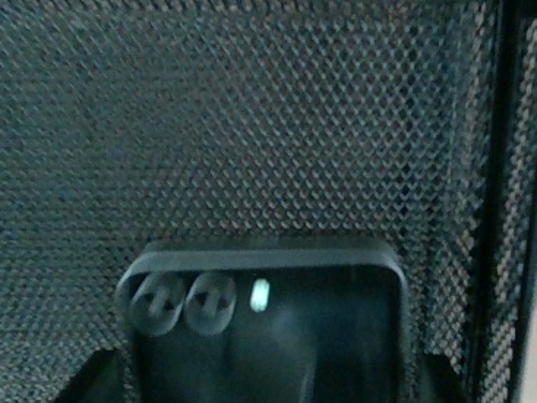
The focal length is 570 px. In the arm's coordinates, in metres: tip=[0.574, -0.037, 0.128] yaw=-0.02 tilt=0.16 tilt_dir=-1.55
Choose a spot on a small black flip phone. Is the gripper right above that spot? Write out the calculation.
Small black flip phone: pixel (268, 386)
Where the gripper would land: (276, 372)
Offset right in the image ~ -0.001 m
Offset up in the image ~ 0.011 m, ignoring height (the point only appears below the landing spot because of the viewpoint)
Image right, in the arm's axes = (cos(yaw), sin(yaw)) = (cos(-0.02), sin(-0.02)) = (1.000, -0.020)
Image up, in the arm's axes = (-sin(yaw), cos(yaw)) = (0.020, 1.000)
Move = offset right * image right + offset up * image up = -0.001 * (1.000, -0.020) + 0.011 * (0.020, 1.000) = (-0.001, 0.011) m
Target = tip + move = (0.574, -0.037) + (-0.001, 0.011) = (0.573, -0.026) m
Length of the move = sqrt((-0.001)**2 + 0.011**2) = 0.011 m
Lined up (within 0.02 m)? 0.011 < 0.02, so yes
